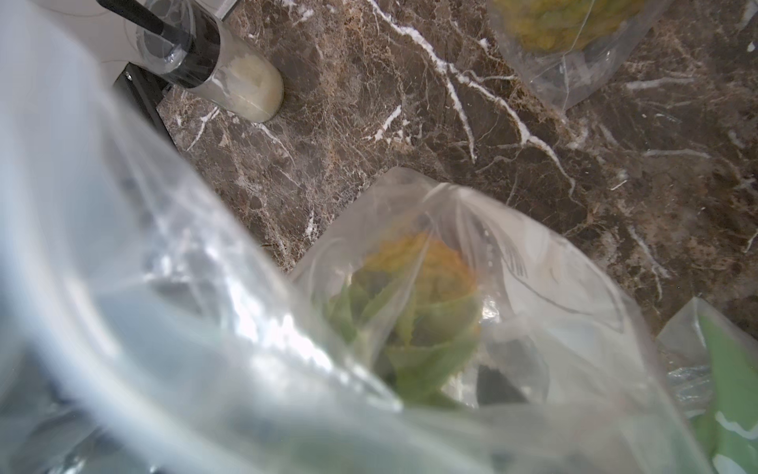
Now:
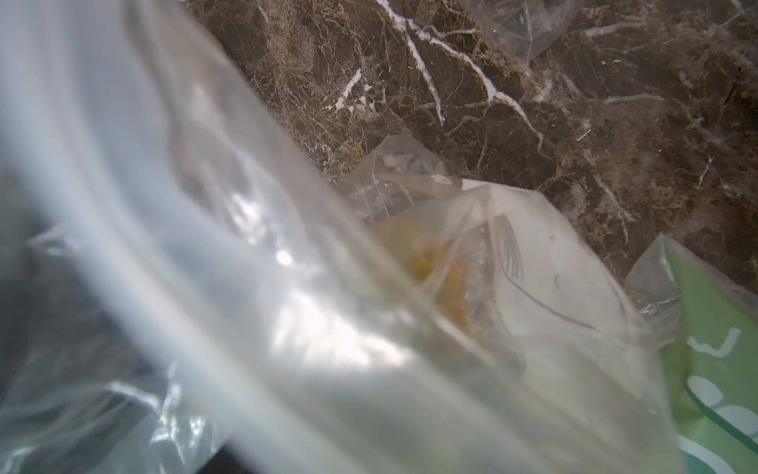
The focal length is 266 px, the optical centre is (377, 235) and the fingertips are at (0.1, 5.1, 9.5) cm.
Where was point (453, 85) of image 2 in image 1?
[487, 127]
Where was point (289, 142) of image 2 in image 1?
[329, 165]
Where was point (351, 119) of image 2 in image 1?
[388, 149]
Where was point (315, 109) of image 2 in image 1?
[356, 138]
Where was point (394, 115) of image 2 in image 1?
[429, 150]
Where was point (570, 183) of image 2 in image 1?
[601, 232]
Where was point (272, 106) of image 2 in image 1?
[319, 132]
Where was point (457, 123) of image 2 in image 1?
[489, 162]
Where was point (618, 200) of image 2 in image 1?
[653, 255]
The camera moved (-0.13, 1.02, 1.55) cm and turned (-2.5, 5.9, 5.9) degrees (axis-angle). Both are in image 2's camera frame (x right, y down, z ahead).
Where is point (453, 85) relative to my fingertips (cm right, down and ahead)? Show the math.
In image 1: (487, 127)
Lens distortion: small, but non-square pixels can throw off triangulation
Depth ≈ 23.6 cm
Right of the camera ≈ 6.7 cm
Down from the camera ≈ -12.4 cm
Offset = (right, down, depth) − fingertips = (6.7, -12.4, 23.6) − (0.1, 5.1, 9.5) = (6.6, -17.5, 14.1) cm
Between the fingers? no
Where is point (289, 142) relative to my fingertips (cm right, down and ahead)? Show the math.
In image 1: (329, 165)
Lens distortion: small, but non-square pixels can throw off triangulation
Depth ≈ 26.7 cm
Right of the camera ≈ -8.9 cm
Down from the camera ≈ -8.7 cm
Offset = (right, down, depth) − fingertips = (-8.9, -8.7, 26.7) − (0.1, 5.1, 9.5) = (-9.0, -13.8, 17.2) cm
Between the fingers? no
